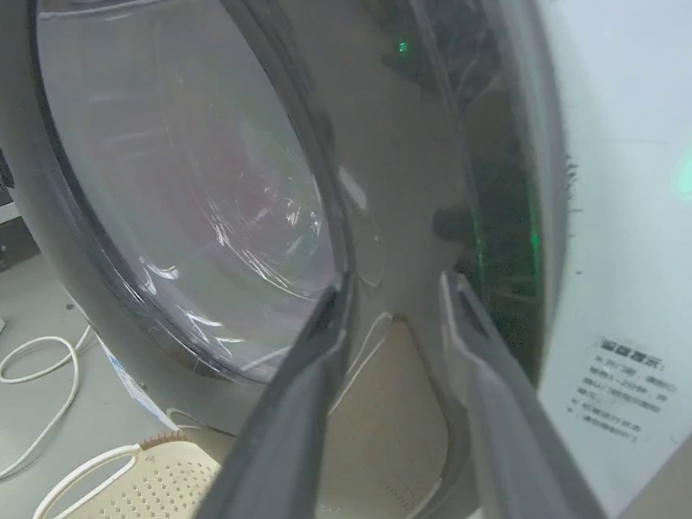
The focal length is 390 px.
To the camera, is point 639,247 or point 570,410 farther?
point 570,410

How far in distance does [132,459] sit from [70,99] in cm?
39.2

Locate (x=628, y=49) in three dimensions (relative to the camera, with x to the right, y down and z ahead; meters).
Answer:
(0.076, -0.057, 0.096)

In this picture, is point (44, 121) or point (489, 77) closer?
point (489, 77)

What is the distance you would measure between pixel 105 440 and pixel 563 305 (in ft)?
2.436

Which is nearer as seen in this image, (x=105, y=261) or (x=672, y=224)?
(x=672, y=224)

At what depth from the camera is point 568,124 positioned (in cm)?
11.3

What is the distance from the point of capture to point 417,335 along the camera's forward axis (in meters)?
0.144

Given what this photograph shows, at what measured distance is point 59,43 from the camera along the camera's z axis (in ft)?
0.968

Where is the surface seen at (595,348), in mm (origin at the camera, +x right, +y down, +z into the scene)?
(96, 34, 139)

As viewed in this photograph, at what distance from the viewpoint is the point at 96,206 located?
37.9cm

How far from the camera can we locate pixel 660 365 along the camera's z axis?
12.6 centimetres

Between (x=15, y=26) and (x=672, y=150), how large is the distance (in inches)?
16.03

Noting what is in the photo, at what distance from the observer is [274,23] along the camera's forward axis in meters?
0.122

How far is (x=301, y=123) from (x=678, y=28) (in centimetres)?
11.1

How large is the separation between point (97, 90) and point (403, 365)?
0.317m

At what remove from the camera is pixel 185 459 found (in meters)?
0.499

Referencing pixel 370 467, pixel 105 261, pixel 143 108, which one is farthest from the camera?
pixel 105 261

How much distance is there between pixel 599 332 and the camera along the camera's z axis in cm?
13.5

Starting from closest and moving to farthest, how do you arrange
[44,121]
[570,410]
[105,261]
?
[570,410]
[44,121]
[105,261]

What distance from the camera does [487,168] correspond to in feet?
0.345

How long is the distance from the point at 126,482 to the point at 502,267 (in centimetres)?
53.8

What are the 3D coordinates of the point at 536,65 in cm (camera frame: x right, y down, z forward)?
(5.3, -5.4, 10.3)
